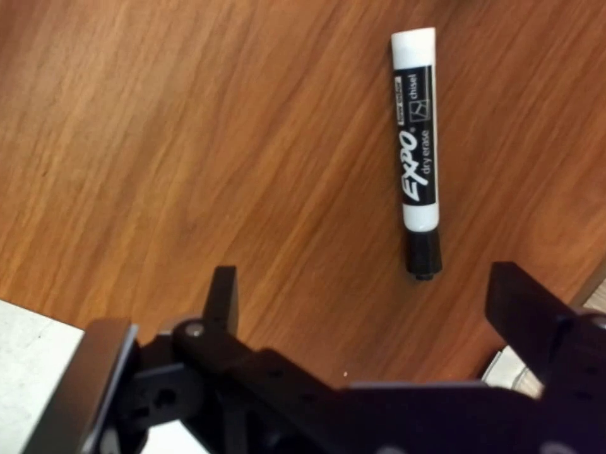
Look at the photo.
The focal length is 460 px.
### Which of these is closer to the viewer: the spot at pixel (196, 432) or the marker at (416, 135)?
the spot at pixel (196, 432)

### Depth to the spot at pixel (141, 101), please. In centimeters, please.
roughly 21 centimeters

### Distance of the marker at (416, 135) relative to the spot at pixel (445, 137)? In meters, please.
roughly 0.02 meters

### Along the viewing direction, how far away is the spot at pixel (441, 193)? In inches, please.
roughly 9 inches

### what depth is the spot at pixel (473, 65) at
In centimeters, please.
roughly 22 centimeters

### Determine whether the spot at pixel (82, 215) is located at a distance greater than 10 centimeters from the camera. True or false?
true

